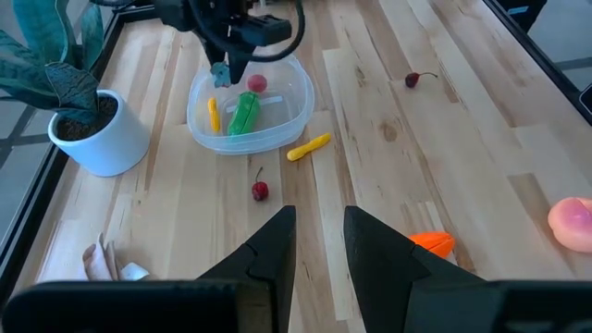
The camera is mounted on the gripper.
Reading the image from its top edge downward, does the green pod come before the small red cherry located at (x=260, y=190)?
Yes.
Seen from the camera, to align the gripper with the green pod, should I move the green pod left or right?
Right.
